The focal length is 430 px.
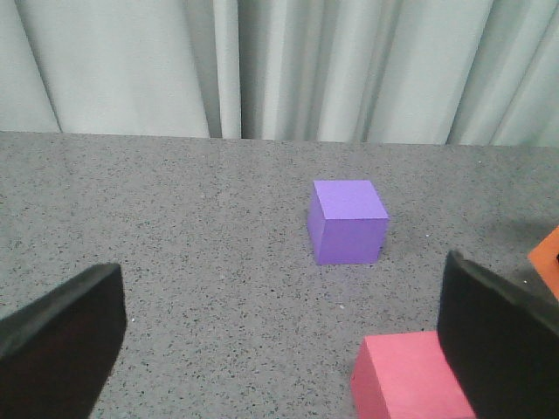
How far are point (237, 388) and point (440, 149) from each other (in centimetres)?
45.3

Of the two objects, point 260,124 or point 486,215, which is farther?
point 260,124

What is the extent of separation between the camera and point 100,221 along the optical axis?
1.467 feet

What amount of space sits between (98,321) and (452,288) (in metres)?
0.073

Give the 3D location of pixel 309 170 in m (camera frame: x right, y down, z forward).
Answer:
(0.038, -0.025, 0.553)

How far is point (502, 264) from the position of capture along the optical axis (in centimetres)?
44.4

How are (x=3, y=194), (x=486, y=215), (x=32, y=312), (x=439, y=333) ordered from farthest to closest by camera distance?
(x=486, y=215) → (x=3, y=194) → (x=439, y=333) → (x=32, y=312)

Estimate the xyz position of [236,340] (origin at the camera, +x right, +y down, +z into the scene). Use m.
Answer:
(-0.035, 0.122, 0.348)

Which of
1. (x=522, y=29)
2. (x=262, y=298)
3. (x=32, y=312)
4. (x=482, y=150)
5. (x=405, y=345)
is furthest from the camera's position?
(x=482, y=150)

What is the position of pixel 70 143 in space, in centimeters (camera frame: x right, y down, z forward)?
(-27.1, -6.0, 55.7)

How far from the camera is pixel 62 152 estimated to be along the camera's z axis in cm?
54.0

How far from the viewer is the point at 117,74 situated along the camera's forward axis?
0.544m

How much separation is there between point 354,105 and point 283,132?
0.109 metres

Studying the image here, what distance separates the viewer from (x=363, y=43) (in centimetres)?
55.0

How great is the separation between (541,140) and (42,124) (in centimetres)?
72.8

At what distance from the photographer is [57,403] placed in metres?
0.071

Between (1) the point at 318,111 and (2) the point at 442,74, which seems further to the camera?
(1) the point at 318,111

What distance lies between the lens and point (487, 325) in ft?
0.267

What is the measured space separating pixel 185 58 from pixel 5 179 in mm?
251

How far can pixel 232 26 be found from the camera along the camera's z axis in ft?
1.717

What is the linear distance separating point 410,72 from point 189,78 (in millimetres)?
295

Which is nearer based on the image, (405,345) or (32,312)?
(32,312)

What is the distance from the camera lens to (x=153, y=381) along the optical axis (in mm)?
316
